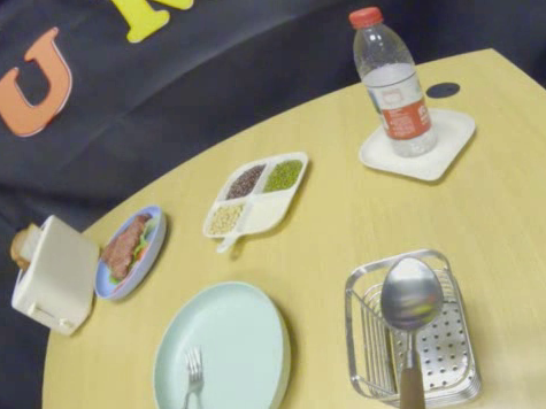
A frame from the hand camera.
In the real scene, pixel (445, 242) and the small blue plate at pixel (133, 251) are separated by 22 in, point to point.
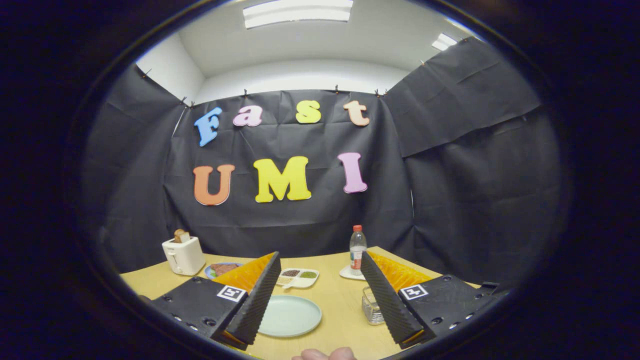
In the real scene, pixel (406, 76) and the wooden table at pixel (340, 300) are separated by 59 in, point to point.
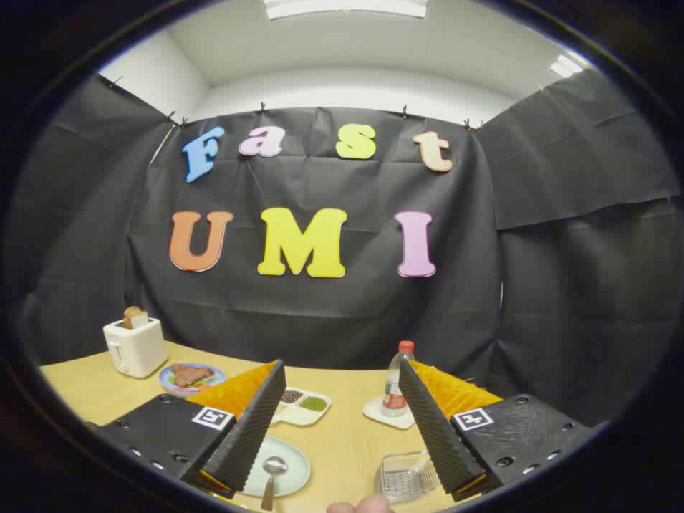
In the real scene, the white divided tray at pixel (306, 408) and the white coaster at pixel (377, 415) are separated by 7 in, point to point.
